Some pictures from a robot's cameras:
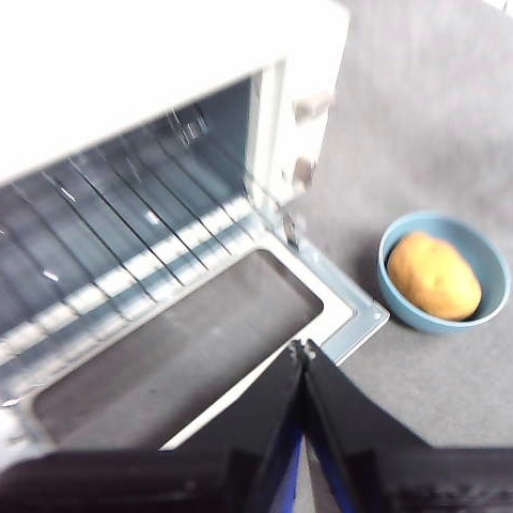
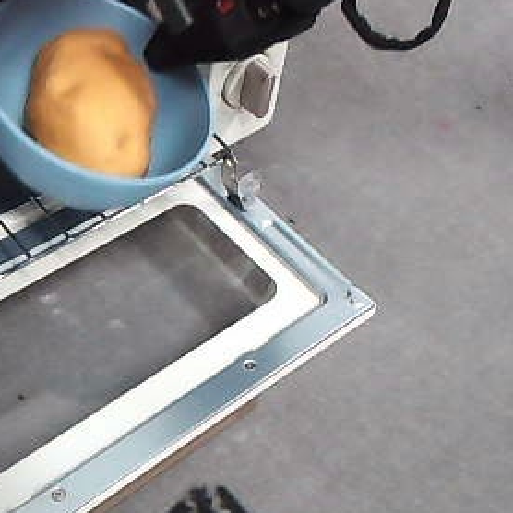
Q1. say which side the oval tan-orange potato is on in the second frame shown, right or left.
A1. left

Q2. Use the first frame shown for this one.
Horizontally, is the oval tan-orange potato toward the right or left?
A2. right

